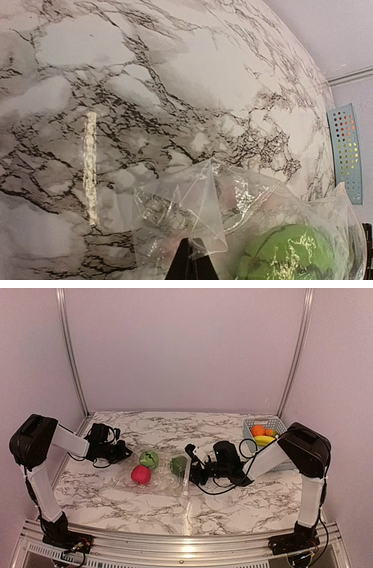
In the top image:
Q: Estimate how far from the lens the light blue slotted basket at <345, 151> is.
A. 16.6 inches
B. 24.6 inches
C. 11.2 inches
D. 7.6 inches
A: A.
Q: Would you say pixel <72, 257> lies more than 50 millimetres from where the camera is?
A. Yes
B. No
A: A.
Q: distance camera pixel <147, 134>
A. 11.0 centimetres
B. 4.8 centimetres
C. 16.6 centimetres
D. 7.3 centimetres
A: A.
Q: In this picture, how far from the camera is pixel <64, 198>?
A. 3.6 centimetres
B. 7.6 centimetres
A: B.
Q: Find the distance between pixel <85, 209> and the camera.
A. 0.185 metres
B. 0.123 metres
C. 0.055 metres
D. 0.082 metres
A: D.
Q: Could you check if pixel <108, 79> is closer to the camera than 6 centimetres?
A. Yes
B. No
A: B.
